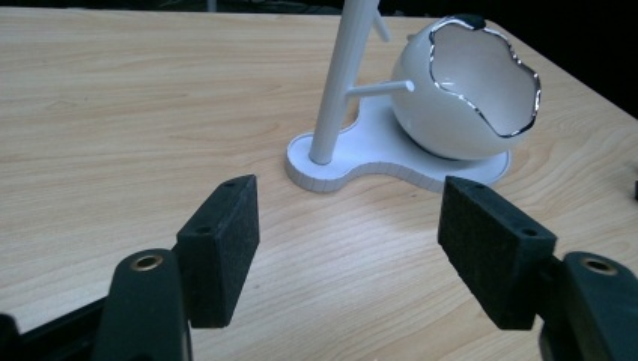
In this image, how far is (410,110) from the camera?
0.276m

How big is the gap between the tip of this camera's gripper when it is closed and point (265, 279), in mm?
126

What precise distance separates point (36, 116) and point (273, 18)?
31.7 cm

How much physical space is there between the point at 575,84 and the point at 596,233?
349mm

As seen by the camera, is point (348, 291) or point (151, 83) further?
point (151, 83)

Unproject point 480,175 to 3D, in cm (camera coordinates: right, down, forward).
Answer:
(15.7, -0.5, 31.2)

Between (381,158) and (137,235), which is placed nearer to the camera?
(137,235)

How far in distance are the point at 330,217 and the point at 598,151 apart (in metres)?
0.386

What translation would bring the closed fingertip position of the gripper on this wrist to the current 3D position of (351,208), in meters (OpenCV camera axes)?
(0.017, 0.017, 0.157)

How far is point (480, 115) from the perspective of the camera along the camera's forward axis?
24.5 cm

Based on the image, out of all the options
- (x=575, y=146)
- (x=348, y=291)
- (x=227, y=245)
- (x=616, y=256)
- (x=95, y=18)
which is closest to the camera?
(x=227, y=245)

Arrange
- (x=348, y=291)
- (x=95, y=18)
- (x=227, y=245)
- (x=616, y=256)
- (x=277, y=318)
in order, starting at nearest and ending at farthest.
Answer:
(x=227, y=245)
(x=277, y=318)
(x=348, y=291)
(x=616, y=256)
(x=95, y=18)

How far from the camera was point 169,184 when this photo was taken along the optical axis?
0.811 feet

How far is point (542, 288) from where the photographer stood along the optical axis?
2.71 inches

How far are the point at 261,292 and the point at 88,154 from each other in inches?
6.81

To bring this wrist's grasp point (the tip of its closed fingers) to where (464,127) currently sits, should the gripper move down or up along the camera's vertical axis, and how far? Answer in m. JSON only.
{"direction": "up", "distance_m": 0.048}

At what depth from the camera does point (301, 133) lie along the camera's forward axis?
31.7cm

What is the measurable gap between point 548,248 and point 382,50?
456 mm

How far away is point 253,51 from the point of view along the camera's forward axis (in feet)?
1.301

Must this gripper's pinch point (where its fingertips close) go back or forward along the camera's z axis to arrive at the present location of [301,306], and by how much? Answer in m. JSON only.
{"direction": "forward", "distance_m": 0.096}

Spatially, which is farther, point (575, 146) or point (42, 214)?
point (575, 146)

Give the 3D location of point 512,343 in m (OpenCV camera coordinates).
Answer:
(0.133, 0.112, 0.221)

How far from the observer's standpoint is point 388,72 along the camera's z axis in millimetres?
432

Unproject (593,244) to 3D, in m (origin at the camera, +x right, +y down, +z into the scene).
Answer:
(0.255, 0.060, 0.298)

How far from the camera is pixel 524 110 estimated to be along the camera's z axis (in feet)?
0.984

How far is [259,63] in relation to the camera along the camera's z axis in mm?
382

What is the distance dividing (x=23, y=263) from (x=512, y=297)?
24.7cm
